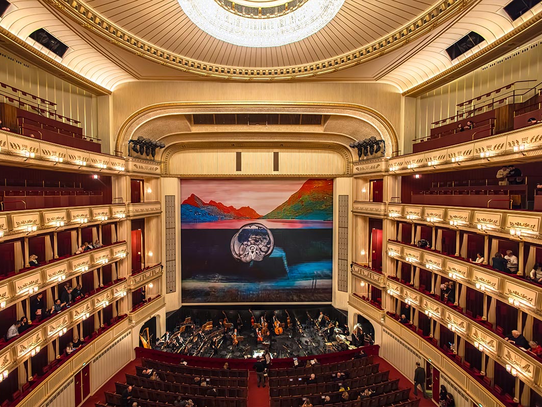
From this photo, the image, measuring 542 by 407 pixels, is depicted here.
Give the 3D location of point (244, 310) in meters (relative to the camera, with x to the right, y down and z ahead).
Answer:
(-1.65, 6.59, 17.22)

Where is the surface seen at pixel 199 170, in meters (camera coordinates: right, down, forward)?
(-4.34, -1.99, 16.87)

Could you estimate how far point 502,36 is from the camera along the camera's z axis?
377 inches

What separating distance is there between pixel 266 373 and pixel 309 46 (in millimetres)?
13954

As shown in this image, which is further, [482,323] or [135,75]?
[135,75]

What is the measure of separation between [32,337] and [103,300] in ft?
10.7

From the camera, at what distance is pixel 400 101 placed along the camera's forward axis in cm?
1445

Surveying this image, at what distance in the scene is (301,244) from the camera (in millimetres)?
17660

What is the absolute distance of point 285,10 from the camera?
34.4 feet

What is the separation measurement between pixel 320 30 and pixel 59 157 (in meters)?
10.5

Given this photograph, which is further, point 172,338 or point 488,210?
point 172,338

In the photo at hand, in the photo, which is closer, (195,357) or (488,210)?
(488,210)

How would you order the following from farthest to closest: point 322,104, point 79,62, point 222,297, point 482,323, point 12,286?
point 222,297 → point 322,104 → point 79,62 → point 482,323 → point 12,286

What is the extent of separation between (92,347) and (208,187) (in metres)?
9.78

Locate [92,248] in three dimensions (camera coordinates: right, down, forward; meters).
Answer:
(-7.63, 1.92, 11.69)

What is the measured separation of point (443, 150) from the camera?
10.9 m

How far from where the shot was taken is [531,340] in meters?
8.49

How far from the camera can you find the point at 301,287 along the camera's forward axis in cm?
1756

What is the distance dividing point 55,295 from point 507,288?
1540 cm

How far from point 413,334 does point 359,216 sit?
21.1ft

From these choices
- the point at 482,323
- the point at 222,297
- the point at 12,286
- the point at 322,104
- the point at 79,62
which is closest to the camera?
the point at 12,286

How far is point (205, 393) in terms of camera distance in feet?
34.6

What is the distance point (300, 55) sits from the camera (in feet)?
39.8
